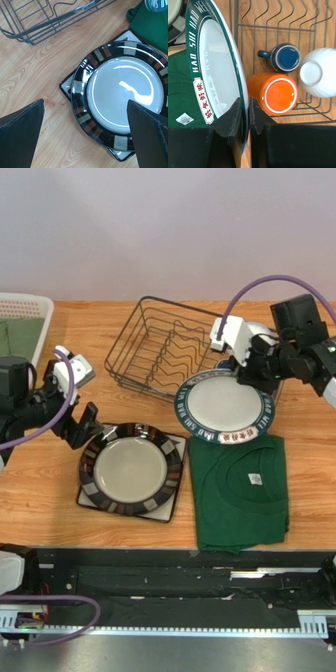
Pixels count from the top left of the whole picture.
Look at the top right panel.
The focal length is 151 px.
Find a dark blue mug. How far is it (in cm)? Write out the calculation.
Location: (285, 57)
Endpoints: (276, 46), (284, 73)
Size in the image = √((284 − 276)² + (73 − 46)²) = 28 px
Real size ≈ 5.8 cm
Distance from the camera = focal length × real size / size in the image = 151 × 5.8 / 28 = 31.3 cm
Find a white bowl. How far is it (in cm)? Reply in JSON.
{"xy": [326, 71], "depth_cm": 30.8}
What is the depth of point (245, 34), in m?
0.368
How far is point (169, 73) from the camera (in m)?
0.310
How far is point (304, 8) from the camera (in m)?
0.396
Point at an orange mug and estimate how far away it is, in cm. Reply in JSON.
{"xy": [275, 92], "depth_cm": 28.7}
